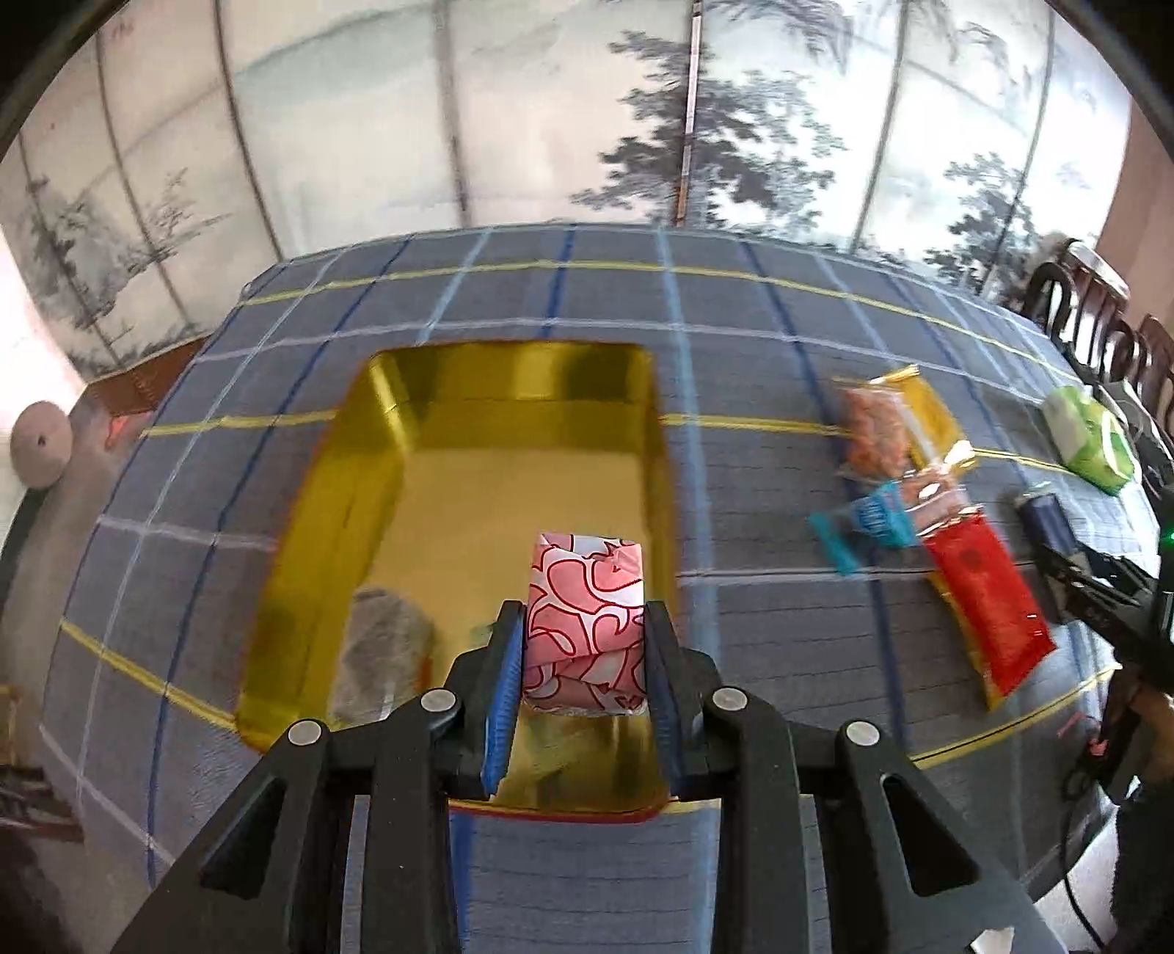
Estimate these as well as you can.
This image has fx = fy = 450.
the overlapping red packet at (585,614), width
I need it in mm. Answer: About 29 mm, judging by the image.
